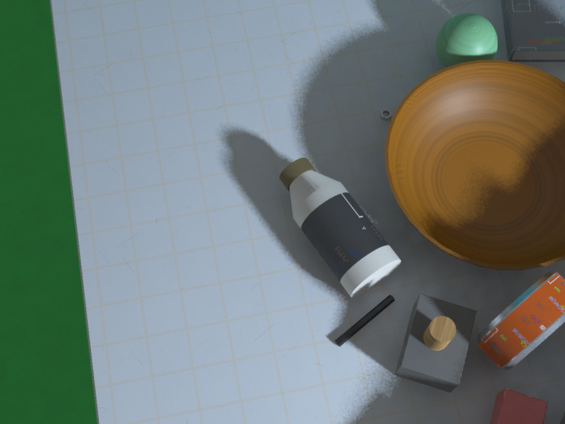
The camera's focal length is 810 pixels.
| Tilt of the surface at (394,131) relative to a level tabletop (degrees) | 66 degrees |
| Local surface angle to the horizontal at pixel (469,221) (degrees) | 6 degrees |
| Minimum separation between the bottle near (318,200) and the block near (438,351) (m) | 0.03 m |
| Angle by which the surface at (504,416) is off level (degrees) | 1 degree |
